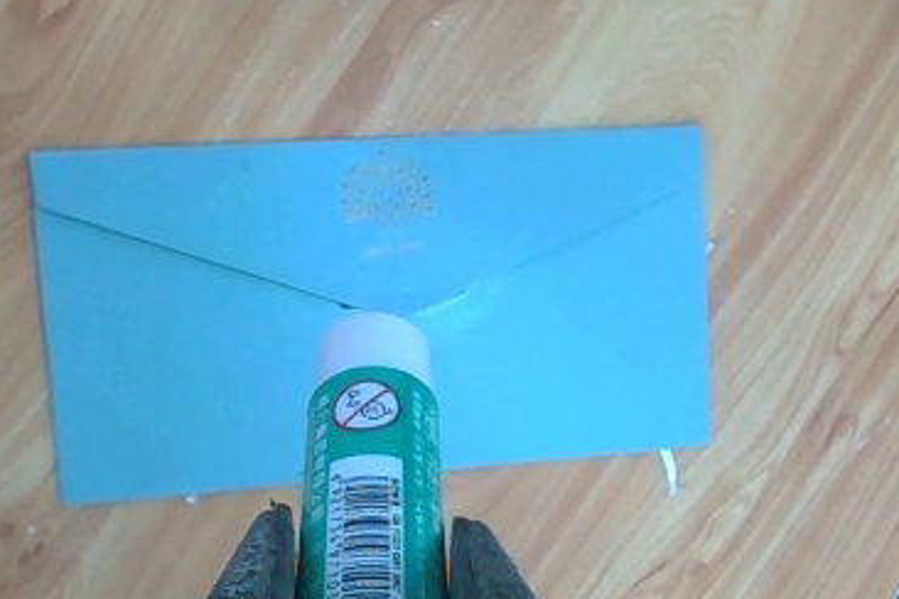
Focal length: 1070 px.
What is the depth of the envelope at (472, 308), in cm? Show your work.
Real size ≈ 22.0 cm
Edge pixels: (45, 328), (705, 298)
Size in the image = √((705 − 45)² + (328 − 298)²) = 661 px
Depth = focal length × real size ÷ size in the image = 1070 × 22.0 ÷ 661 = 35.6 cm
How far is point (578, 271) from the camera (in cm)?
35.8
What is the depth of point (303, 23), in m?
0.337
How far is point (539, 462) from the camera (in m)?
0.363
